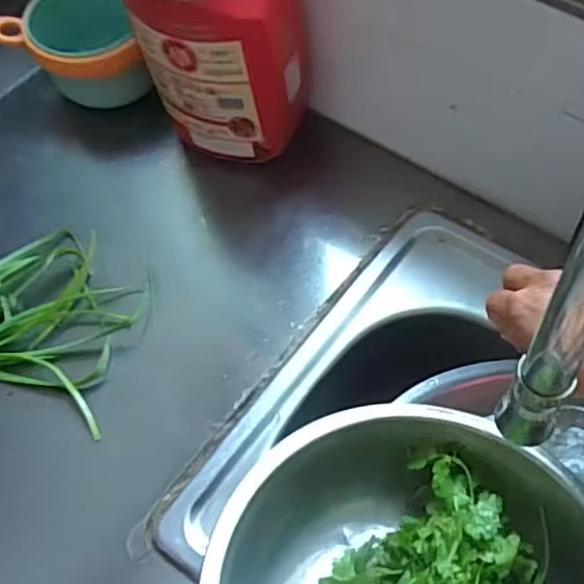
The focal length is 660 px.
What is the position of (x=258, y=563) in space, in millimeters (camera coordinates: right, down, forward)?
(-17, 145, 338)

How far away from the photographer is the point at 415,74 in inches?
23.90

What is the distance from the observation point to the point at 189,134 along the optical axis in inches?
27.52

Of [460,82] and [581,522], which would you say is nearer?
[581,522]

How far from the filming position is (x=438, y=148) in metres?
0.631

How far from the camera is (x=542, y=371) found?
0.817 ft

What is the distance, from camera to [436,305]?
0.584m

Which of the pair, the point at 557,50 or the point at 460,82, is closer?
the point at 557,50

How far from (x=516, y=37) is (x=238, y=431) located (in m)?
0.388

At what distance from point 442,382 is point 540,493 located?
0.154m

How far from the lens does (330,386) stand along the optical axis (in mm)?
576

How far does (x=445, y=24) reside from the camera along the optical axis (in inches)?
22.14

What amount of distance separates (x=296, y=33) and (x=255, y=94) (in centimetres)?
6.3

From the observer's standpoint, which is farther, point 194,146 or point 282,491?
point 194,146

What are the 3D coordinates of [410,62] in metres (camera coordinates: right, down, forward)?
(0.108, -0.199, 0.604)

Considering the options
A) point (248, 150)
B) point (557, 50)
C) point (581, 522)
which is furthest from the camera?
point (248, 150)

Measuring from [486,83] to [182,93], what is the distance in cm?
27.6

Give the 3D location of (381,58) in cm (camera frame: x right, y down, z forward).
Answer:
(8.5, -20.7, 62.2)

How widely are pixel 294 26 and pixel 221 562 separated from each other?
18.69 inches

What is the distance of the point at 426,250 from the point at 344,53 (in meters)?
0.196

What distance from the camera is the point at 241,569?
0.323 meters

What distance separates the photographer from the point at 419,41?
58.6cm

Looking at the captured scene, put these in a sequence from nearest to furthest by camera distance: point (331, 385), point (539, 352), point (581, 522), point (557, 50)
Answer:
point (539, 352) < point (581, 522) < point (557, 50) < point (331, 385)
